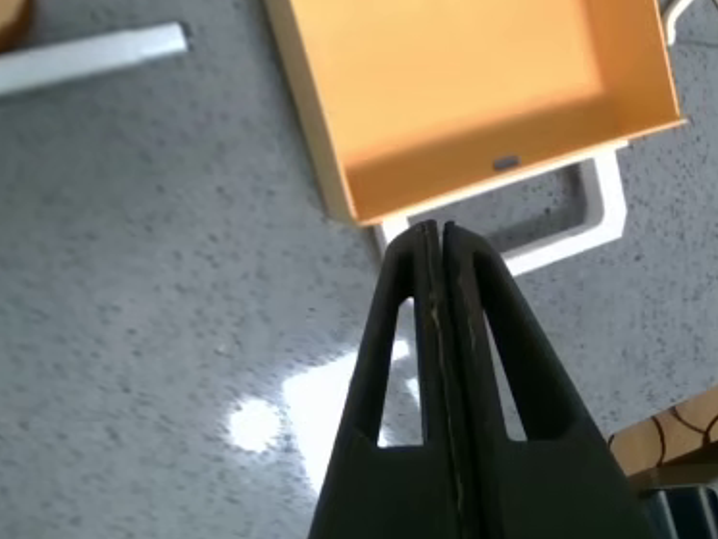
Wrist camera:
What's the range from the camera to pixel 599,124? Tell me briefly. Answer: I'd say 373mm.
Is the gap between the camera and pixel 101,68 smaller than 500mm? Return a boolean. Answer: true
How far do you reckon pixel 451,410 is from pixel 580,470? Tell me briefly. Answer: Straight line: 20mm.
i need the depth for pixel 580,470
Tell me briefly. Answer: Looks like 79mm.
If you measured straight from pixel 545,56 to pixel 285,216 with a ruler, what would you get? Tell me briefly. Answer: Close to 184mm.
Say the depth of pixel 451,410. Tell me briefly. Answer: Around 92mm.
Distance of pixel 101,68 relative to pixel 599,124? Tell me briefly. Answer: About 280mm apart.
